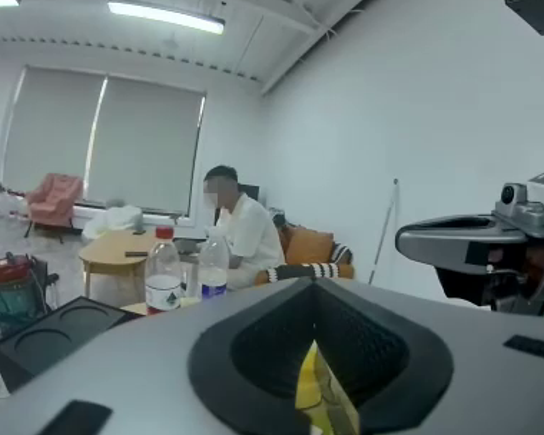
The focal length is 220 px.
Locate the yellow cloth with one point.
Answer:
(321, 409)

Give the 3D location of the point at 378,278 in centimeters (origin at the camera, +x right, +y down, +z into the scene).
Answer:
(68.9, 43.1, 134.1)

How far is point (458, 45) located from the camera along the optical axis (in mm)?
654

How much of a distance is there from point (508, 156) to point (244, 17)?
9.157ft

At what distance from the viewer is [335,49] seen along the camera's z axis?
1709 millimetres

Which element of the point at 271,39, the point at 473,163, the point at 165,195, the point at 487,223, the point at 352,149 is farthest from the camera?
the point at 165,195

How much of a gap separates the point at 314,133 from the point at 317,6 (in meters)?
1.373

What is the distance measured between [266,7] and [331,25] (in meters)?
0.662

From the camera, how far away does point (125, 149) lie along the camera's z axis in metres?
3.166

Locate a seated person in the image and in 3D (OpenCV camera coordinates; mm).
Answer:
(241,229), at (-183, 74, 1321)

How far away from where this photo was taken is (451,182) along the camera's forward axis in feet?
2.788

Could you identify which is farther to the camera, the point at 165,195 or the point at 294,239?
the point at 165,195

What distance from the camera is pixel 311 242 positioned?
1.684m

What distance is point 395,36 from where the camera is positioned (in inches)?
40.72

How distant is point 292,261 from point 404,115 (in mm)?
1385

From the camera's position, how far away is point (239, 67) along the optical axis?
3100 millimetres

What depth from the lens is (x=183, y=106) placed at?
3320 millimetres

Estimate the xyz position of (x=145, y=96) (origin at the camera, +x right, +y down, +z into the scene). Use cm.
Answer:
(-218.7, -187.3, 308.4)

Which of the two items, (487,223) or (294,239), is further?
(294,239)
